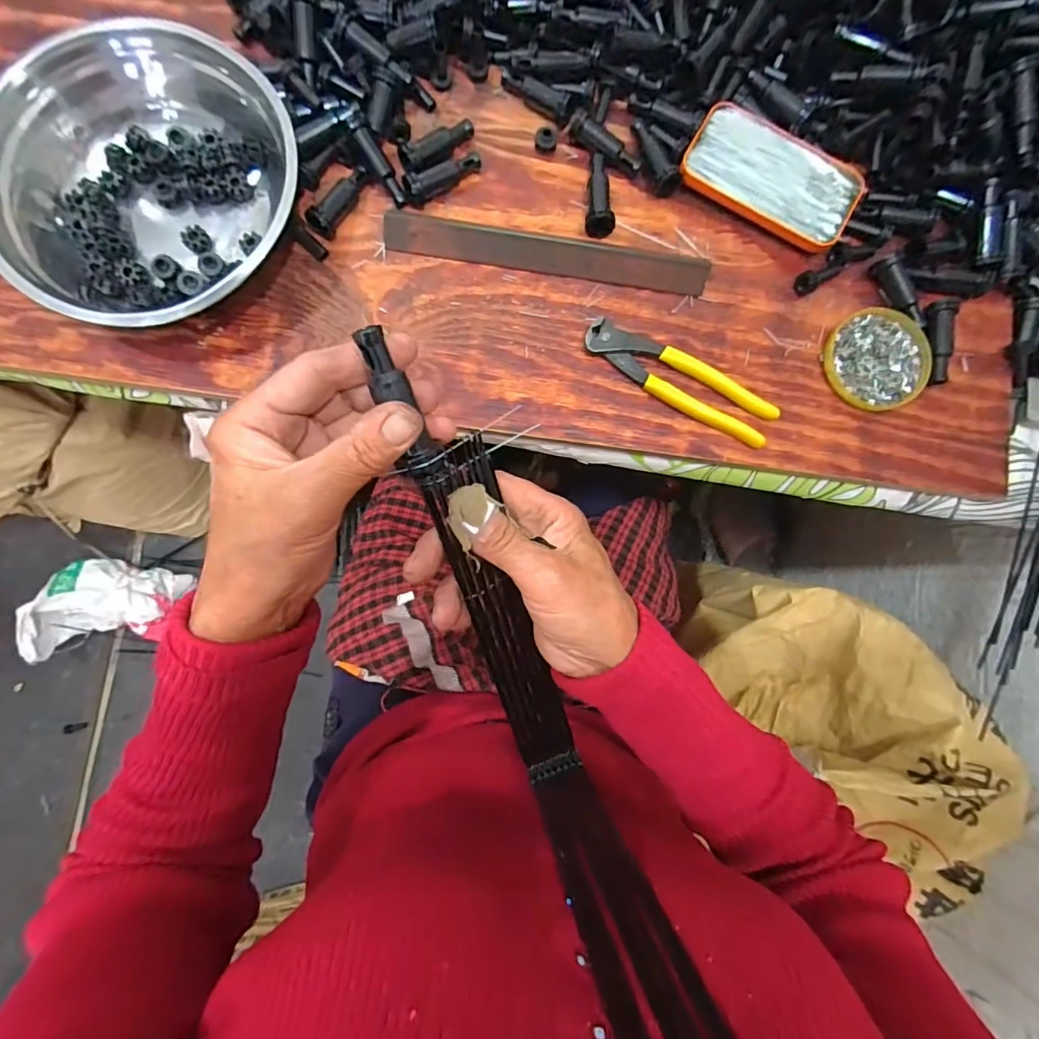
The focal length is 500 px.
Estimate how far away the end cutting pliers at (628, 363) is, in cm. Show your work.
Edges: (584, 336), (763, 436)
Physical size across the view ≈ 16.7 cm
Size in the image = √((763 - 584)² + (436 - 336)²) = 205 px
Depth = focal length · physical size / size in the image = 500 · 16.7 / 205 = 40.7 cm
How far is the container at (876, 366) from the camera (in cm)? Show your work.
Edges: (821, 359), (932, 359)
Physical size across the view ≈ 9.3 cm
Size in the image = 932 - 821 = 111 px
Depth = focal length · physical size / size in the image = 500 · 9.3 / 111 = 41.9 cm
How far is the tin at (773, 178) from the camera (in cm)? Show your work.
Edges: (694, 134), (851, 218)
Physical size across the view ≈ 15.1 cm
Size in the image = √((851 - 694)² + (218 - 134)²) = 178 px
Depth = focal length · physical size / size in the image = 500 · 15.1 / 178 = 42.4 cm
